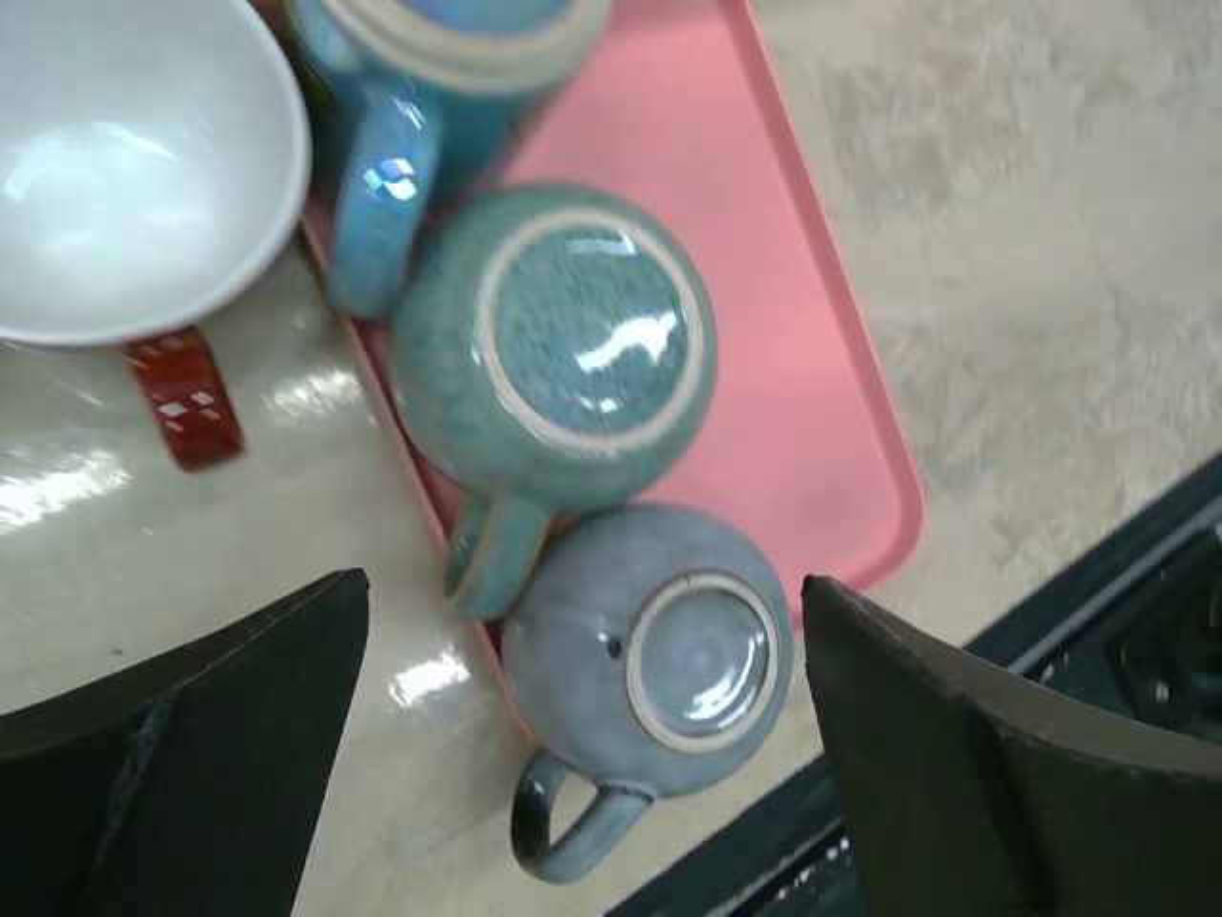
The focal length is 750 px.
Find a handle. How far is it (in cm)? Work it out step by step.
Pixel: (396, 148)
Edges: (339, 191), (423, 212)
Apparent size = √((423 - 339)² + (212 - 191)²) = 87 px
Real size ≈ 2.1 cm
Distance = focal length × real size / apparent size = 750 × 2.1 / 87 = 18.1 cm
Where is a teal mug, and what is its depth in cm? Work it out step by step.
Pixel: (554, 335)
Edges: (428, 460), (676, 242)
Apparent size = √((676 - 428)² + (460 - 242)²) = 330 px
Real size ≈ 10.1 cm
Distance = focal length × real size / apparent size = 750 × 10.1 / 330 = 23.0 cm
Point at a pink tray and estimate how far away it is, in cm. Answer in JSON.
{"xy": [673, 123], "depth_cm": 32.7}
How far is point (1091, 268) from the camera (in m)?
0.440
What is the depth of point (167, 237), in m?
0.250
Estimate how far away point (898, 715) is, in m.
0.098
